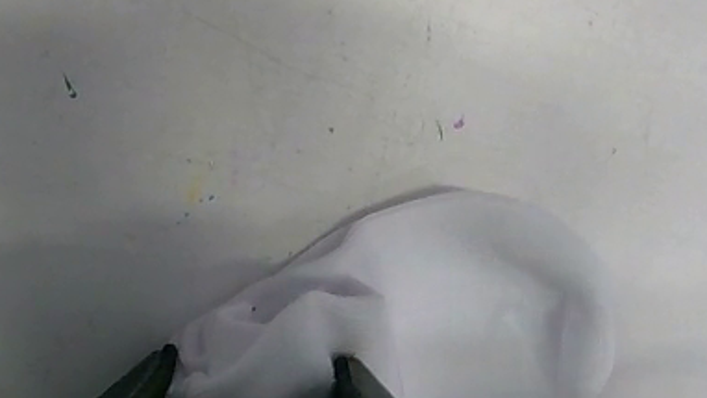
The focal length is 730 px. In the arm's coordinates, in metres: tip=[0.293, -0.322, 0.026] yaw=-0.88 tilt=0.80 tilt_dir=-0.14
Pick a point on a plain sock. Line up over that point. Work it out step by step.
Plain sock: at (454, 326)
Going straight down, the gripper lands at: (255, 370)
Error right in the image ≈ 0.072 m
Error up in the image ≈ -0.013 m (measured in the arm's xy plane; from this camera angle, the point appears above the landing spot)
Image right, in the arm's axes = (cos(yaw), sin(yaw)) = (cos(-0.88), sin(-0.88)) = (0.637, -0.771)
Image up, in the arm's axes = (-sin(yaw), cos(yaw)) = (0.771, 0.637)
Move = error right × image right + error up × image up = 0.072 × (0.637, -0.771) + (-0.013) × (0.771, 0.637) = (0.036, -0.064) m
Goal = tip + move = (0.293, -0.322) + (0.036, -0.064) = (0.329, -0.386) m
Length of the move = √(0.036² + (-0.064)²) = 0.073 m
Already lined up (within 0.02 m)? 0.073 ≥ 0.02, so no
